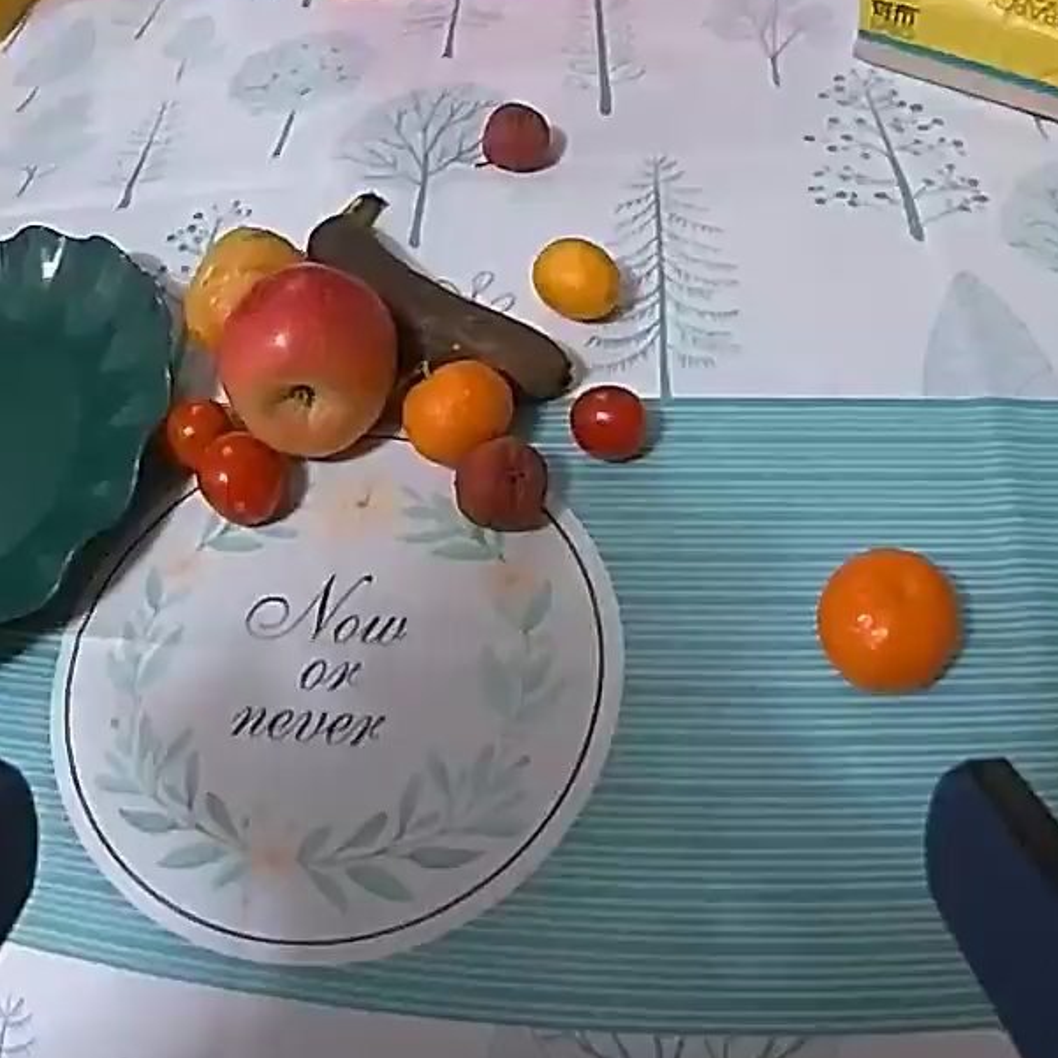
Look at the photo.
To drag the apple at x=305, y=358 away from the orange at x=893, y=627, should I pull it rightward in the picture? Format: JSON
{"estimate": "no"}
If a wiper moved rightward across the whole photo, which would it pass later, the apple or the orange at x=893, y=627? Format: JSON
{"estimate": "the orange"}
